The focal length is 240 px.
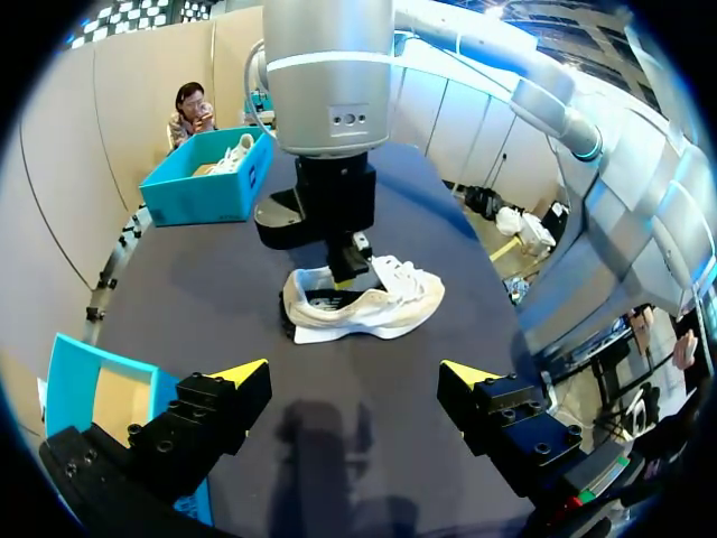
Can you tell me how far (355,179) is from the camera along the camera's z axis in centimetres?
18.9

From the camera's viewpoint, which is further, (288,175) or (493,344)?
(288,175)

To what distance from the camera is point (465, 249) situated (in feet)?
1.932

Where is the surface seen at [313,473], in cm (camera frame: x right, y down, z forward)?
(-6.1, 28.1, 24.4)

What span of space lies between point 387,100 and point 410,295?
28.7cm

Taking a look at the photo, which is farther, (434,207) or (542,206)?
(542,206)

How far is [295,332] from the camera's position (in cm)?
38.2

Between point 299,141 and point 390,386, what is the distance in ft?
1.154

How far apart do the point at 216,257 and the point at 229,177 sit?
176mm

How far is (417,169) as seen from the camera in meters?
0.859

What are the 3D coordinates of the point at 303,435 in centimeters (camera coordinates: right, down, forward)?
(-7.7, 23.2, 28.0)

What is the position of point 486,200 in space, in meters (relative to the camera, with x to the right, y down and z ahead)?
(1.376, -0.787, 2.141)

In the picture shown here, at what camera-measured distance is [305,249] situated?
0.503 m

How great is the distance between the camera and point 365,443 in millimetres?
285

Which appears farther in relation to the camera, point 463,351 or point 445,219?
point 445,219

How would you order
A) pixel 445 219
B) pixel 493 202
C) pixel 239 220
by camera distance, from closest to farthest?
pixel 239 220 → pixel 445 219 → pixel 493 202

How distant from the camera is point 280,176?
68.6 cm

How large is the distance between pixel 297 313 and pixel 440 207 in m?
0.578

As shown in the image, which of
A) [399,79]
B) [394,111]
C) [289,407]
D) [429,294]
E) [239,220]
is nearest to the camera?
[289,407]

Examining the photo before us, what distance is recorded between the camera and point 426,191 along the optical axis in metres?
0.753

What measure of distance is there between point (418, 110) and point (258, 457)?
2.452m

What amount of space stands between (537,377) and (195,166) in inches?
47.42

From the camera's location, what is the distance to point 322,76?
0.108 metres
